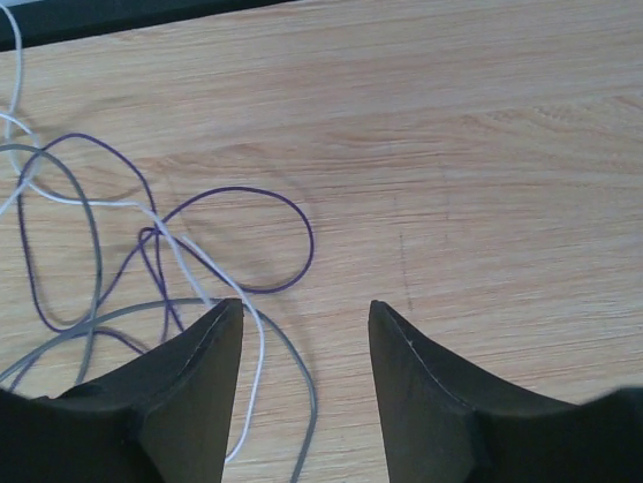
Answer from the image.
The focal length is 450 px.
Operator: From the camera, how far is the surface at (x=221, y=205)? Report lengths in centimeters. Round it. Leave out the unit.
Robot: 22
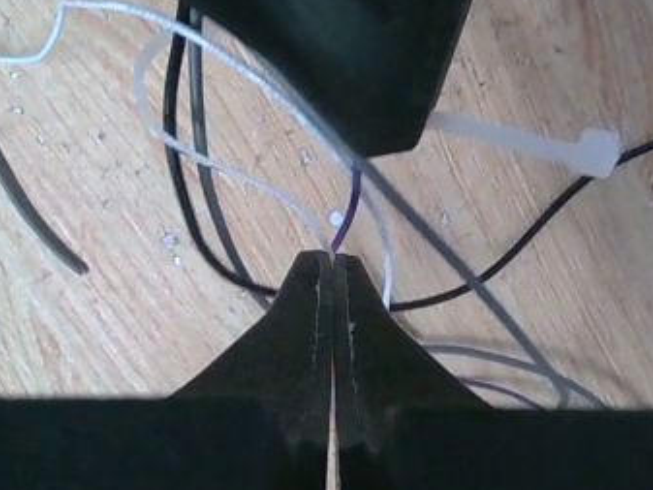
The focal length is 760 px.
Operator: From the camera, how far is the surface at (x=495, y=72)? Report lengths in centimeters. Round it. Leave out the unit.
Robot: 23
